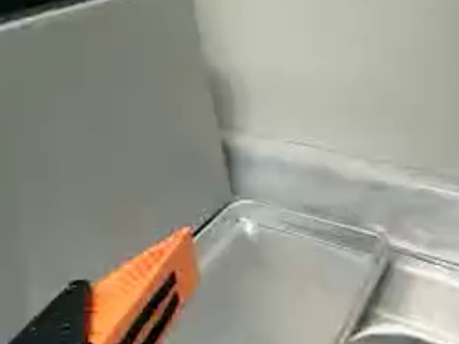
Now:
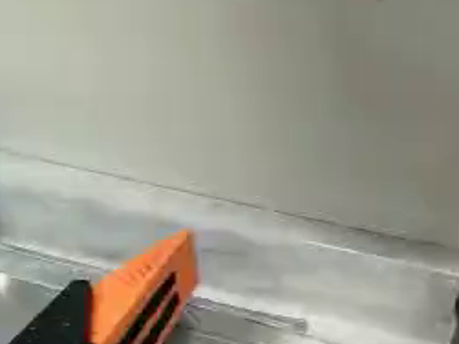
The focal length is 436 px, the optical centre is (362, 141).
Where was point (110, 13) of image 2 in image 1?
[370, 34]
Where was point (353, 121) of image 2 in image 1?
out of view
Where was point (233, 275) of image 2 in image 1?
[423, 231]
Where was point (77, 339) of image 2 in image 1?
on the gripper
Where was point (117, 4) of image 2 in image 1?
[377, 28]
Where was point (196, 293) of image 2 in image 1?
[394, 243]
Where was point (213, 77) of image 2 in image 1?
[434, 77]
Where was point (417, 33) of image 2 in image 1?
out of view
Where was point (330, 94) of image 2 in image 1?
out of view
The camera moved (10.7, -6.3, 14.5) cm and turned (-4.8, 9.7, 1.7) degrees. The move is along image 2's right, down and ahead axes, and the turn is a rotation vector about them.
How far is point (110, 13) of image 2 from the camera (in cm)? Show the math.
In image 1: (370, 34)
Lens distortion: small
Without the rotation = (370, 34) rotated by (4.8, -9.7, -1.7) degrees = (291, -6)
Shift in x = 291 - 110 = 181 px
Pixels from centre = 291 - 362 = -71 px
Depth = (focal length × move right - pixels from centre × move ahead) / shift = (436 × 10.7 - (-71) × 14.5) / 181 = (4665.2 - (-1029.5)) / 181 = 5694.7 / 181 = 31.5 cm
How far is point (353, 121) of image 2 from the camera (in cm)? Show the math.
In image 1: out of view, so can't triangulate
Depth ≈ 32.2 cm
